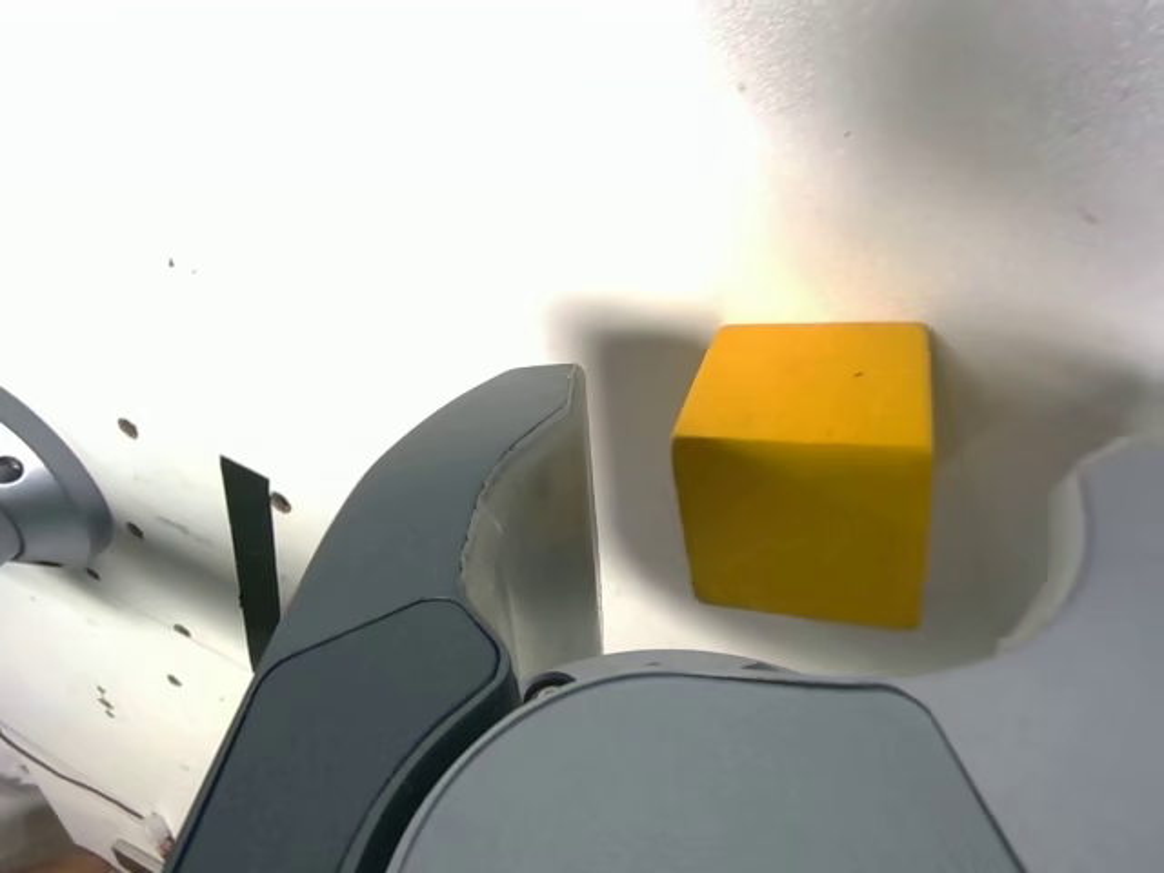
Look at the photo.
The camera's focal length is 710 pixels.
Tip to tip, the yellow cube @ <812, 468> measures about 2.2 inches.
